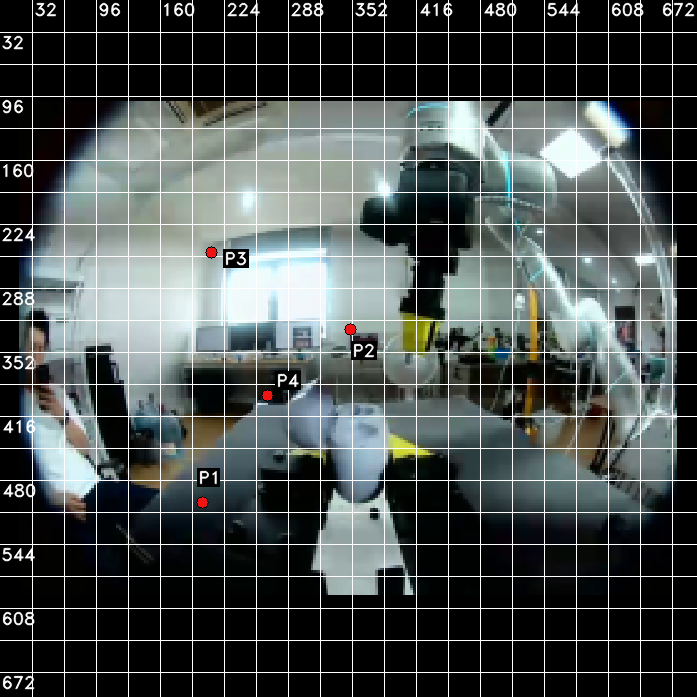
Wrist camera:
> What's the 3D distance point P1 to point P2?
8.5 feet
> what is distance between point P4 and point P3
7.8 feet
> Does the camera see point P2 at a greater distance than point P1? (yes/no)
Yes
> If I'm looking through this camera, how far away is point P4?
8.5 feet
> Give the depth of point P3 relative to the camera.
8.4 feet
